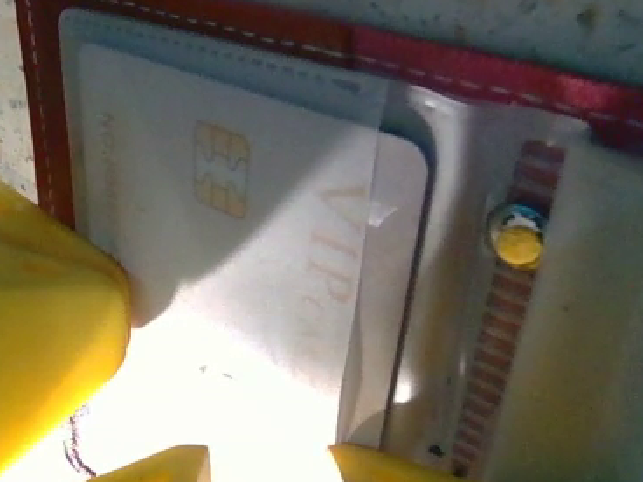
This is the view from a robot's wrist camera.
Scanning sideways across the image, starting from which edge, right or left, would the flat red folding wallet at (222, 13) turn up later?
Right.

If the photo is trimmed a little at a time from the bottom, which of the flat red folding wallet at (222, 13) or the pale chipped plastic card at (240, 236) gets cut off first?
The pale chipped plastic card.

